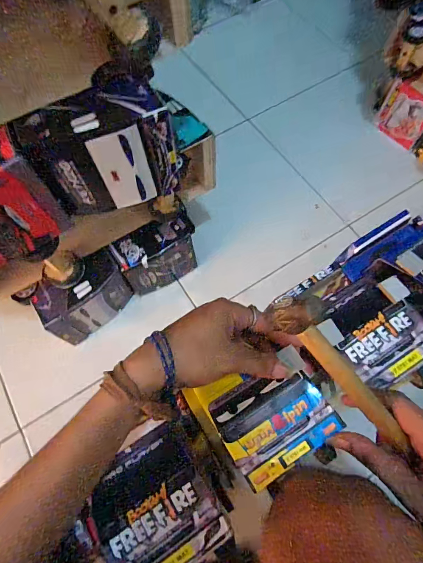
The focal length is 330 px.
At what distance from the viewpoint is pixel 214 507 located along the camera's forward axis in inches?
10.85

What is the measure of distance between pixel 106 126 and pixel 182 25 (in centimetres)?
14.4

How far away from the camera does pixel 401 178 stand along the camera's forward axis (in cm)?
93.4

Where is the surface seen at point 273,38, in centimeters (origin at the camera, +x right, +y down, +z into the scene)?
(21.3, -83.7, 112.7)

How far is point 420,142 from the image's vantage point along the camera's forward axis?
0.79m

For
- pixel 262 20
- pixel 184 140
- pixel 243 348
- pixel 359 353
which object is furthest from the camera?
pixel 262 20

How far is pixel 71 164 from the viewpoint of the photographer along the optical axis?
0.37 meters

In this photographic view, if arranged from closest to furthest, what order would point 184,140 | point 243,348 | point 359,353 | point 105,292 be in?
point 243,348 < point 359,353 < point 184,140 < point 105,292

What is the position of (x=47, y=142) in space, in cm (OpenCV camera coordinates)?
(-17.7, -14.9, 34.8)

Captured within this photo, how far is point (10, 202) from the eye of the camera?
1.193 ft

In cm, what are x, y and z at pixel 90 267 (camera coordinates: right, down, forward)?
(-21.6, -2.4, 57.4)

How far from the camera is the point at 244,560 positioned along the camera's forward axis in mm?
347

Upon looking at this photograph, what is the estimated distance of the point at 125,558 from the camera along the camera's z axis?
26.3cm

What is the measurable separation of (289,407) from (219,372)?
0.259 ft

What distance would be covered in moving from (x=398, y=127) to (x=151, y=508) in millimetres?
937

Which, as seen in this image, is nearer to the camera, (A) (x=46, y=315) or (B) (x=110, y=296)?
(A) (x=46, y=315)

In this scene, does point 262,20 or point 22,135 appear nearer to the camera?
point 22,135

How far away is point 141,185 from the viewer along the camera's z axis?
434 millimetres

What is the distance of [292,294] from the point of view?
403 millimetres

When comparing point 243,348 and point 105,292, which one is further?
point 105,292

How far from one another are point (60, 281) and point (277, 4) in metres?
1.13

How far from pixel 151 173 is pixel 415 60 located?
0.67 m

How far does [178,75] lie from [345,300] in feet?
2.73
